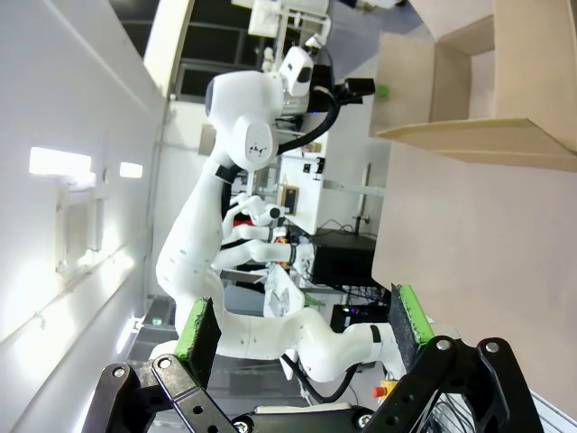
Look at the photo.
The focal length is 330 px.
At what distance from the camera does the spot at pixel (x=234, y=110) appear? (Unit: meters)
0.522

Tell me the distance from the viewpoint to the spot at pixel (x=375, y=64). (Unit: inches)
109.0

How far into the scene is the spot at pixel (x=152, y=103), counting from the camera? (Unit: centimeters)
424.1

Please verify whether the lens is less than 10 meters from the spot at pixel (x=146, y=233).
Yes

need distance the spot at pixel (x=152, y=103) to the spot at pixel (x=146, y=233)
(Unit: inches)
79.2

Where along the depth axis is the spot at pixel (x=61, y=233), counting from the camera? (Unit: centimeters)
219.4

